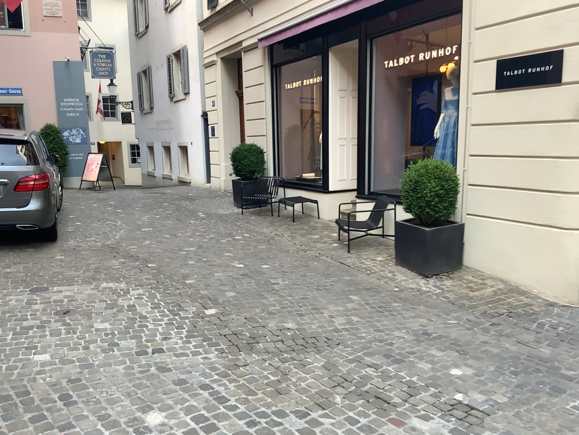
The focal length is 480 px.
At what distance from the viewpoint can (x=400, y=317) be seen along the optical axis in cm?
466

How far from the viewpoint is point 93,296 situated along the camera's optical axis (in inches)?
182

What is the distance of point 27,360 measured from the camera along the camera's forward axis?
126 inches

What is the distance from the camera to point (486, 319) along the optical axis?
4.82 m

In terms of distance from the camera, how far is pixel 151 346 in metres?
3.56

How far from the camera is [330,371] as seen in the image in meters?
3.35

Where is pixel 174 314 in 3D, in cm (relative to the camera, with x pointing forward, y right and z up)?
(427, -98, -86)

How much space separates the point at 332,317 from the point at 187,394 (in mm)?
1916

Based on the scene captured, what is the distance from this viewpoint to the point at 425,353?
3807mm

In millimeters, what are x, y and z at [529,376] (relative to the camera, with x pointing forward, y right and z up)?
(3527, 1785, -1154)

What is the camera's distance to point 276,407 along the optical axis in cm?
280

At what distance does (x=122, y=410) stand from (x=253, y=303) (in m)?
2.15

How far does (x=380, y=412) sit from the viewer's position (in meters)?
2.85

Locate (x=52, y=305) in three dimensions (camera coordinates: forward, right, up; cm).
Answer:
(430, -207, -78)
